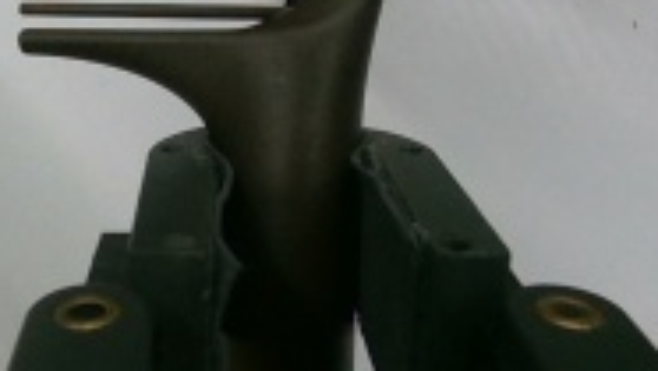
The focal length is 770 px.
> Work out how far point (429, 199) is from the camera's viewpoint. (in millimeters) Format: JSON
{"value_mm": 86}
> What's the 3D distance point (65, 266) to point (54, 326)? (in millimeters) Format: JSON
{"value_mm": 142}
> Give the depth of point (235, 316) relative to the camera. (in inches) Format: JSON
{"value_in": 3.6}
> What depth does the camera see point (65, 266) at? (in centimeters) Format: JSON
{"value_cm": 20.0}
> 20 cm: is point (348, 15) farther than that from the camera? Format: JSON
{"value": false}
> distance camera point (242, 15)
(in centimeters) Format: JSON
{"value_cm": 8.9}
